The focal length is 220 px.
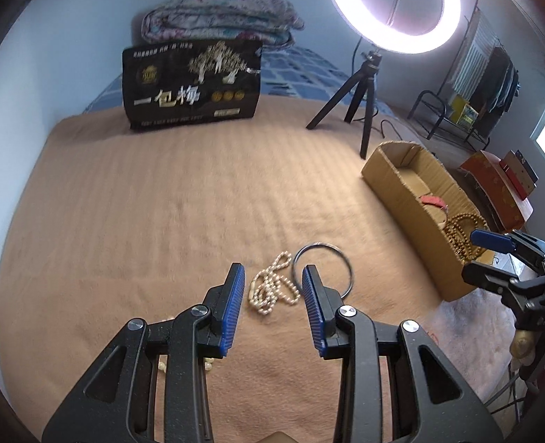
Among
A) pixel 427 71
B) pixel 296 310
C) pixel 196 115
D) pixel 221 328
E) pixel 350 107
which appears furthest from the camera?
pixel 427 71

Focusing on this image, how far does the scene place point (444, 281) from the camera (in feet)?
0.70

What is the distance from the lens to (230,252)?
216mm

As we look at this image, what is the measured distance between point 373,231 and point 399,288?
84 mm

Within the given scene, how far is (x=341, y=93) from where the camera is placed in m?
0.33

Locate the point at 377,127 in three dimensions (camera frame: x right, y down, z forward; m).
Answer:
(0.266, -0.236, 0.462)

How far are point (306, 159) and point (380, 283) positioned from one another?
0.699 feet

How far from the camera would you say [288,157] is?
319 millimetres

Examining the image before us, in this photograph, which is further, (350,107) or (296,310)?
(350,107)

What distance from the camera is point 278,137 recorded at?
34.8cm

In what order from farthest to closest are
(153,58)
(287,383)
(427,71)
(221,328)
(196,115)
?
(427,71) → (196,115) → (153,58) → (287,383) → (221,328)

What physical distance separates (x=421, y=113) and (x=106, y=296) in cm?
258.7

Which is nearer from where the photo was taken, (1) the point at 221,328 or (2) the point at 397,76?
(1) the point at 221,328

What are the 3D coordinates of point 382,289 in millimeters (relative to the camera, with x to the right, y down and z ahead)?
(128, 80, 220)

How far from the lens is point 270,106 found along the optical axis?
41.0 cm

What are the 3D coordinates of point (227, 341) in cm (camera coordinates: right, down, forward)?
(-1.7, 4.5, 7.1)

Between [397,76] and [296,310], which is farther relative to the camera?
[397,76]

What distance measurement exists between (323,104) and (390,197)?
0.33 metres

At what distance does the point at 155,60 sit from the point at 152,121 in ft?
0.35

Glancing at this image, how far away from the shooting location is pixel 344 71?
1.36 metres

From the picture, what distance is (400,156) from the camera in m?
0.34

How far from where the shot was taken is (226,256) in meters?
0.21

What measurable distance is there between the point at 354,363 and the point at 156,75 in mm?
386
